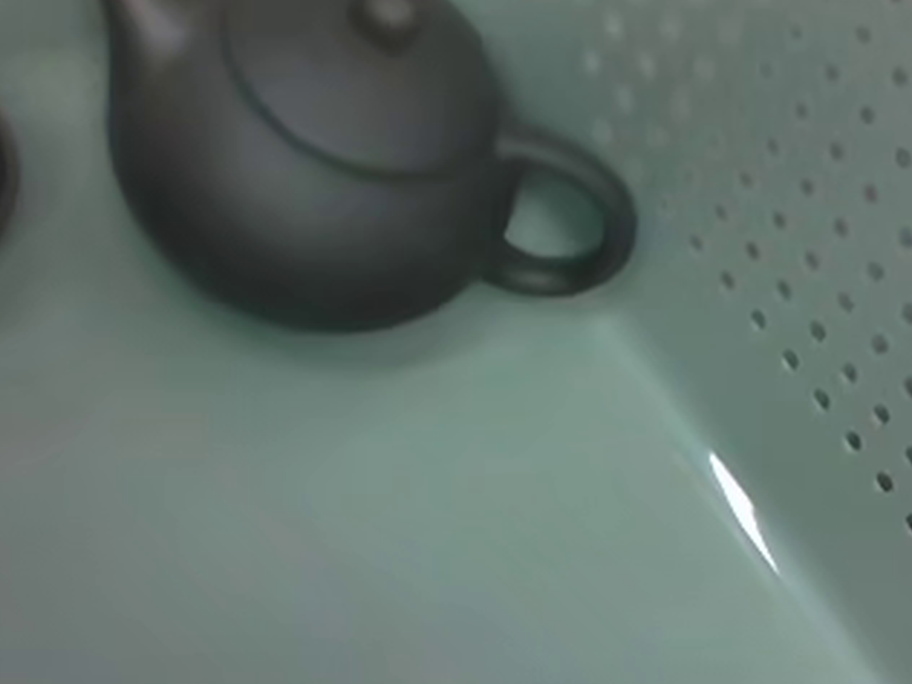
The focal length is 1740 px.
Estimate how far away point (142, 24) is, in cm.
31.5
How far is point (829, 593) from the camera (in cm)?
35.6
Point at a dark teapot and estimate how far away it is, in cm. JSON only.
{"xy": [321, 154], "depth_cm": 31.3}
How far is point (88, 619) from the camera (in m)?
0.303
